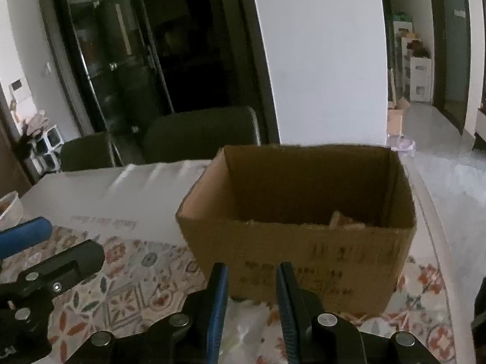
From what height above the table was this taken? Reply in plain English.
It's 30.7 cm up.
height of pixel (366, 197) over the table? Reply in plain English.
Its height is 7.6 cm.
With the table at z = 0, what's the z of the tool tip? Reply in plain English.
The tips are 20.1 cm up.
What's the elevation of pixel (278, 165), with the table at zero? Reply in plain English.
Its height is 12.5 cm.
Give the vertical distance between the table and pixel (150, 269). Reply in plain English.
Its height is 0.0 cm.
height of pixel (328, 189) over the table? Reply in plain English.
It's 8.8 cm up.
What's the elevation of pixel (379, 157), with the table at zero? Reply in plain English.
Its height is 14.0 cm.
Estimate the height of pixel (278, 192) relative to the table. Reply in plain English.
Its height is 8.0 cm.
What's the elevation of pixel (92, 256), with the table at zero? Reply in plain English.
Its height is 22.7 cm.
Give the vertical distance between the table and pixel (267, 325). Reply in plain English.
Its height is 0.0 cm.
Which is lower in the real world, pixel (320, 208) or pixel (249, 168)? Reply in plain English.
It's pixel (320, 208).
